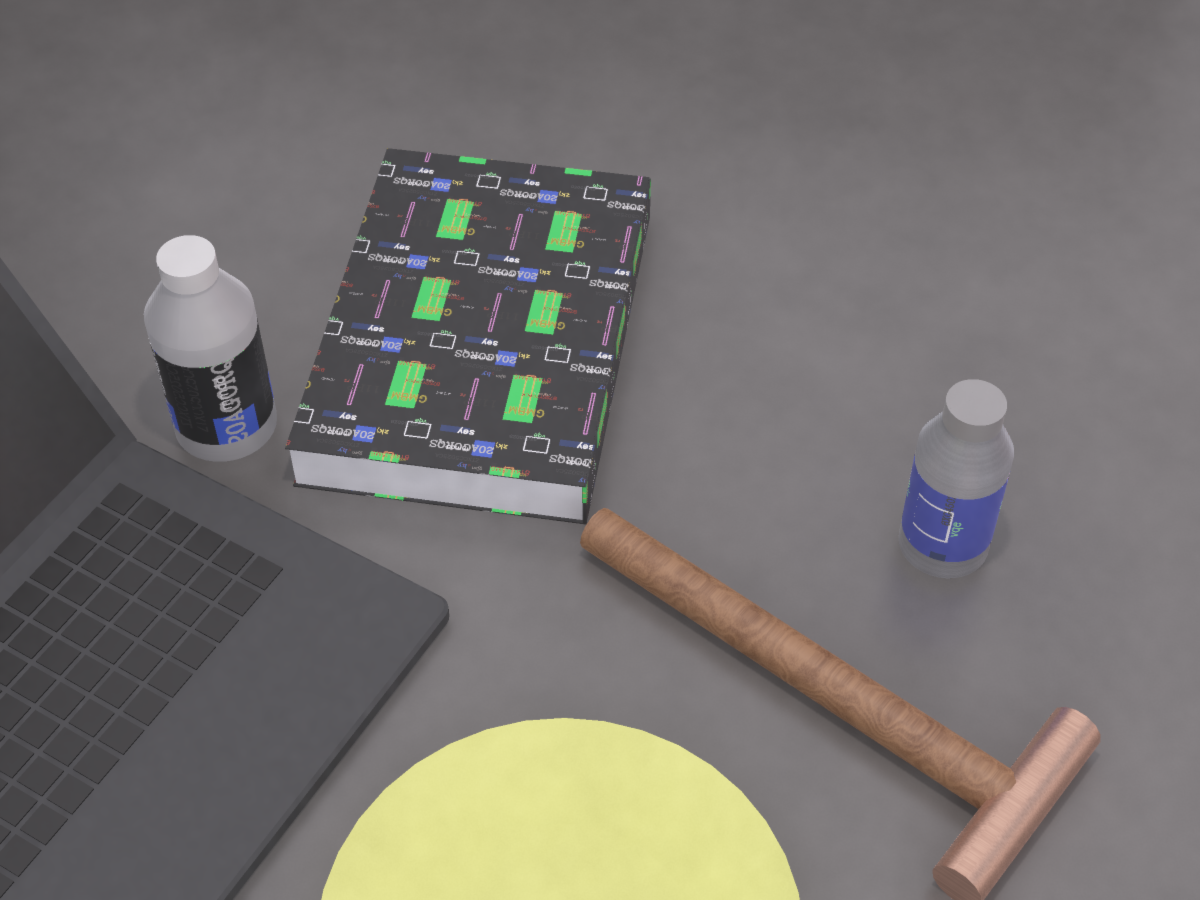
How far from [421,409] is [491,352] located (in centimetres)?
5.6

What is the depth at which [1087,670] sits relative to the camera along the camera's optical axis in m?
0.983

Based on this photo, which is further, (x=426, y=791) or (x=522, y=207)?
(x=522, y=207)

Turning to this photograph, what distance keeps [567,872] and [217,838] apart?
16.8 centimetres

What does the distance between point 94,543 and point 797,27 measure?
600mm

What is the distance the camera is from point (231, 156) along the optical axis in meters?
1.226

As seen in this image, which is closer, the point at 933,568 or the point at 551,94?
the point at 933,568

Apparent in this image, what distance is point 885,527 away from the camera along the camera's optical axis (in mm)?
1040

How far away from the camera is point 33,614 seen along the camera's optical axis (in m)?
0.991

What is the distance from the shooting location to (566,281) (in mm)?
1109

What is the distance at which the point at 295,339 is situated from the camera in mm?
1127

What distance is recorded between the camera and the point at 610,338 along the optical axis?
1.081 m

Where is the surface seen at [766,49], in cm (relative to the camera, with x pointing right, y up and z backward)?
(11.2, 27.0, -129.1)

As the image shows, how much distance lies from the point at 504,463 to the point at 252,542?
0.141 metres

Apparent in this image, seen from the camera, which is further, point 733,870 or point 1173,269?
point 1173,269

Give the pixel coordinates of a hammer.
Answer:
(871,709)

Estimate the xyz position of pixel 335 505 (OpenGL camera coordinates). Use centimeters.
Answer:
(-14.5, -3.0, -105.0)

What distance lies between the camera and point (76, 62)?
128.4 centimetres
